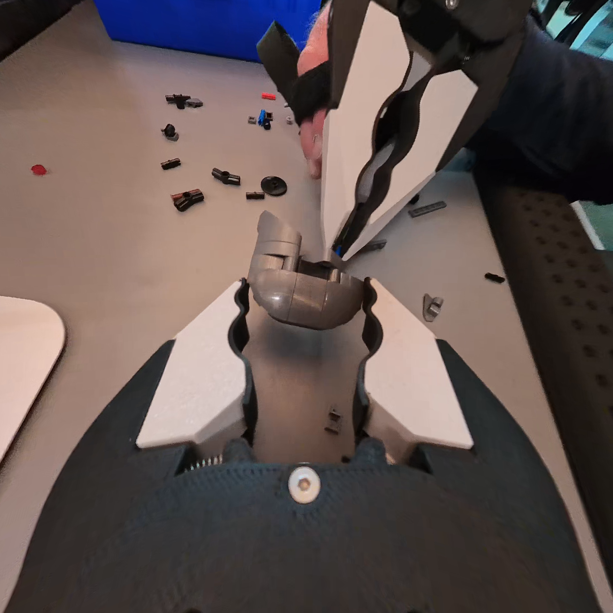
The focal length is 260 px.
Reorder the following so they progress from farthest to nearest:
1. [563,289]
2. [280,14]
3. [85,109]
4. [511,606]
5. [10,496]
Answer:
[280,14], [85,109], [563,289], [10,496], [511,606]

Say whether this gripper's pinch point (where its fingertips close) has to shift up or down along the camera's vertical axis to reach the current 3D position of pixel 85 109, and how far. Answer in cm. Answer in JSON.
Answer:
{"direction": "up", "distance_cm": 16.8}

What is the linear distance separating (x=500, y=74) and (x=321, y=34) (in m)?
0.09

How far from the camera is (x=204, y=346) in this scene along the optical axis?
0.09 metres

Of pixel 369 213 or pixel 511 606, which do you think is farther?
pixel 369 213

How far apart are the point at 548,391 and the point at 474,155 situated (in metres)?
0.27

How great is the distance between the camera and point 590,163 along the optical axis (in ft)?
0.81

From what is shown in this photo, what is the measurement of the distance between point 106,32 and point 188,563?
49.5cm

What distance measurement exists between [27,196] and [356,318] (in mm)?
256

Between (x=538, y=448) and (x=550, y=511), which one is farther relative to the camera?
(x=538, y=448)

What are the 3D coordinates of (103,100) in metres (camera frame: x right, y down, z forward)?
(-0.196, -0.198, 0.248)

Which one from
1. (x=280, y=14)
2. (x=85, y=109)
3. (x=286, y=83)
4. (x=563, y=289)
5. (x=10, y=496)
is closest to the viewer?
(x=10, y=496)

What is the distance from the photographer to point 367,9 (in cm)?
10.5

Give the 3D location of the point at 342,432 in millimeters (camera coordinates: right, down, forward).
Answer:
(22, 76, 155)

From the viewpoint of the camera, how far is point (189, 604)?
37 mm

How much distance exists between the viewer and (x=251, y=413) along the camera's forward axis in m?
0.07

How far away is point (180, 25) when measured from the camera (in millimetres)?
290

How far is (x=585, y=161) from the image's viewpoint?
246 mm

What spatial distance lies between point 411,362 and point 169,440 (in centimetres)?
7.0

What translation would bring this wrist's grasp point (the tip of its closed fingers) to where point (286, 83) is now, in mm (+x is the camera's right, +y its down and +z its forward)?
(-13, -132, 19)

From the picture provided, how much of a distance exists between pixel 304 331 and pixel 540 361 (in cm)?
18.7

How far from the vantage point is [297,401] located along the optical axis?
15.9 cm

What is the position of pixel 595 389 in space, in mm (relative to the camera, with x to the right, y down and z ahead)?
(201, 57, 178)

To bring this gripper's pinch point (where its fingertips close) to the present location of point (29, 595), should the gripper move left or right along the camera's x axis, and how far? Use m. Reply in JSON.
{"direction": "left", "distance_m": 0.043}

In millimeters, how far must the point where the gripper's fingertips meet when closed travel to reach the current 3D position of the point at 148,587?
129

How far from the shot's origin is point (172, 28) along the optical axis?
29.2cm
